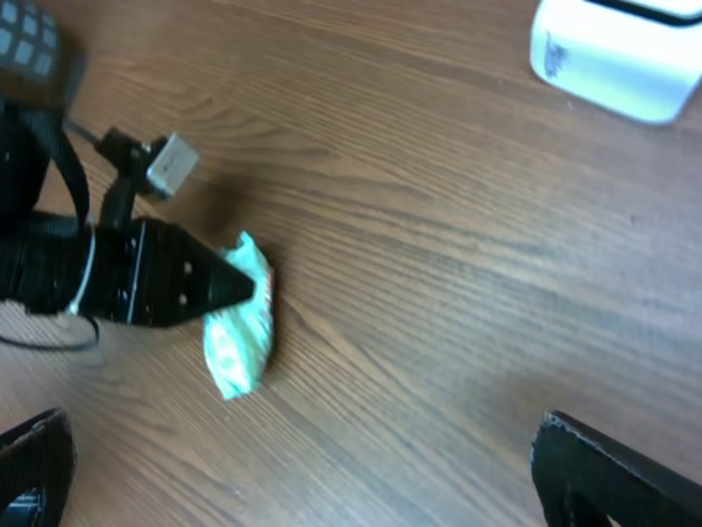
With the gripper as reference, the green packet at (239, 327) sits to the left.
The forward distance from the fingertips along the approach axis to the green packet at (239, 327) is 23.7 cm.
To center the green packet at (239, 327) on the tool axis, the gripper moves 4.9 cm left and 12.5 cm down.
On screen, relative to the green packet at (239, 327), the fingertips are lower.
